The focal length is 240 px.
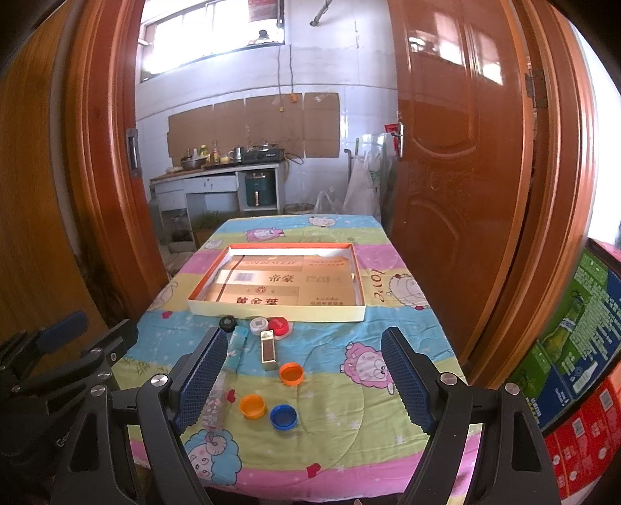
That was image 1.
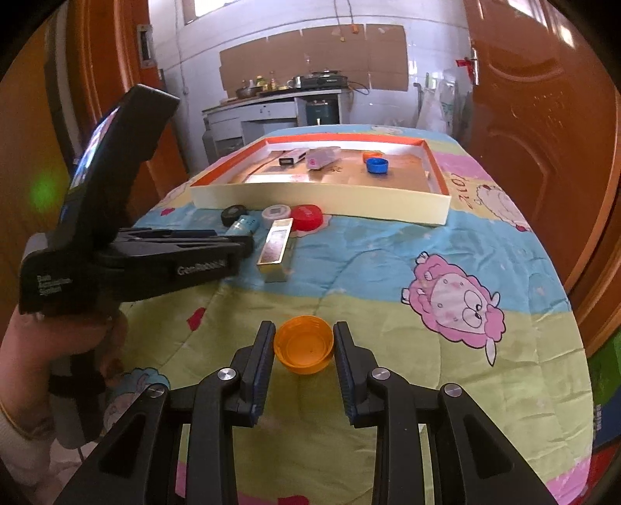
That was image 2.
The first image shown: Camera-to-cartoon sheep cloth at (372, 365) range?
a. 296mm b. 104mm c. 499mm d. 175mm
a

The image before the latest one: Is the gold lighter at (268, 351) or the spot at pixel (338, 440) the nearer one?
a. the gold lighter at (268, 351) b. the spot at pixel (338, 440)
b

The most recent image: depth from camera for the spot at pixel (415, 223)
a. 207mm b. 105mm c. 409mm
a

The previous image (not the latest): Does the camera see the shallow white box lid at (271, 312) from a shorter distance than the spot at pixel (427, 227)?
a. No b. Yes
b

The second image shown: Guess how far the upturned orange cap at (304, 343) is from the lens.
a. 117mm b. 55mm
a

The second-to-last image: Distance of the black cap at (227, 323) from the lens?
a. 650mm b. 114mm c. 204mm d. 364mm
d

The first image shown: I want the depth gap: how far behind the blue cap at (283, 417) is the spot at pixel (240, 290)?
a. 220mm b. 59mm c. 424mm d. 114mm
a

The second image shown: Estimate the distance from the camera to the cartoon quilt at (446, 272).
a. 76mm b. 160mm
b

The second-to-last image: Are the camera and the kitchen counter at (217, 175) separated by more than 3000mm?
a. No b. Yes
a

